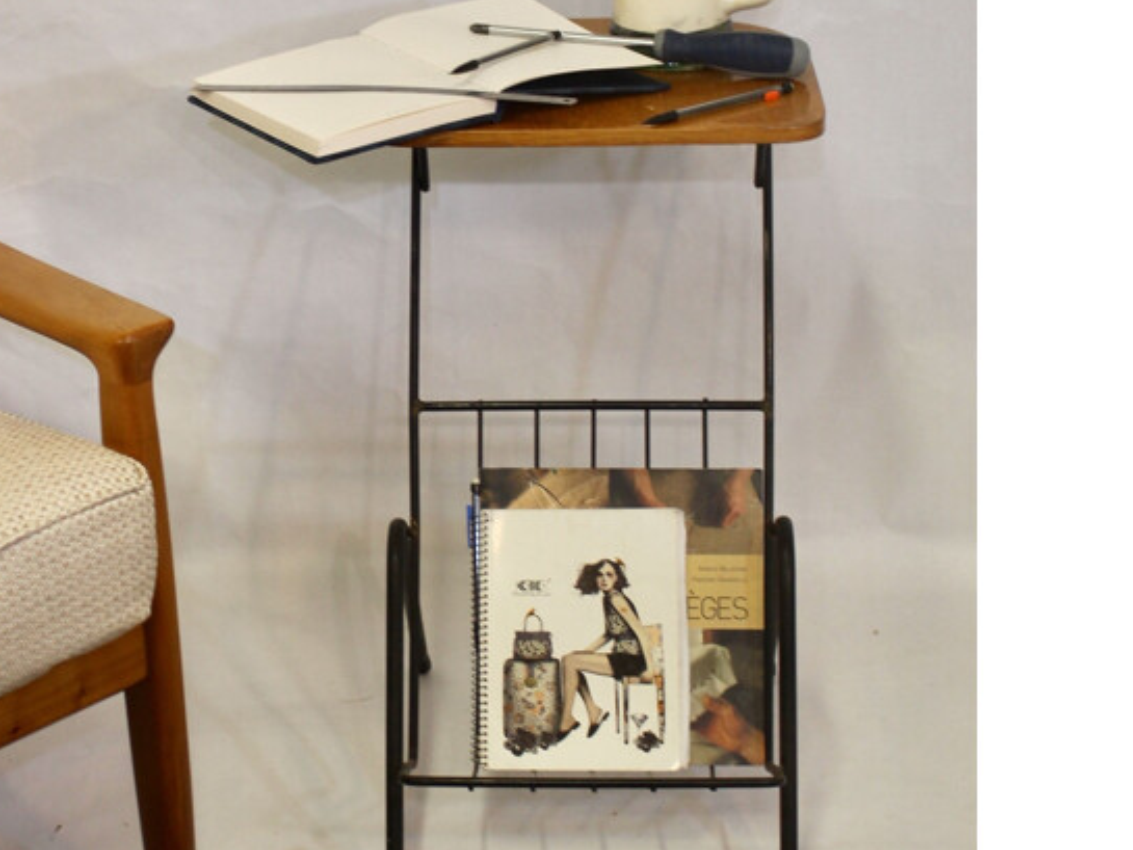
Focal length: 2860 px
How much does the screwdriver near (691, 46) measure along its longest side?
A: 24 cm
B: 11 cm
C: 16 cm
D: 8 cm
A
